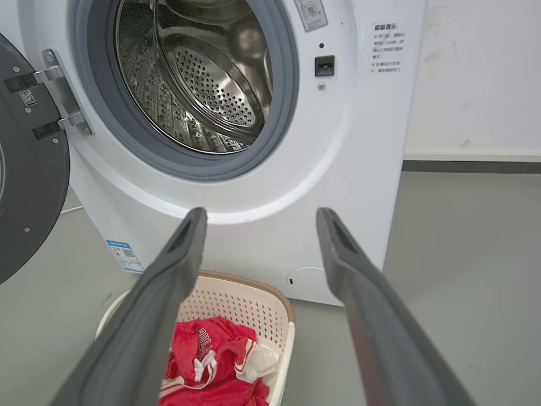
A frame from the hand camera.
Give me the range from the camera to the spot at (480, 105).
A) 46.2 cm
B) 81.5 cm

B)

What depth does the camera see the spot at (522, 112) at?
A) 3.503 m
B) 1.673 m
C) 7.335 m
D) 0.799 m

D)

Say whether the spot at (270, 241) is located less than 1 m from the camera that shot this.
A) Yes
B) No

A)

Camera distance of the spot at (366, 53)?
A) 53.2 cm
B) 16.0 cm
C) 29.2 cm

C)

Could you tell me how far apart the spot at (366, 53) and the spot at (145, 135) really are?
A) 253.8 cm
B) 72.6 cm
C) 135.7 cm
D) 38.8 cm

D)

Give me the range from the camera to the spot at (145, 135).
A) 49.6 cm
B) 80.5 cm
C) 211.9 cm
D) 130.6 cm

A)

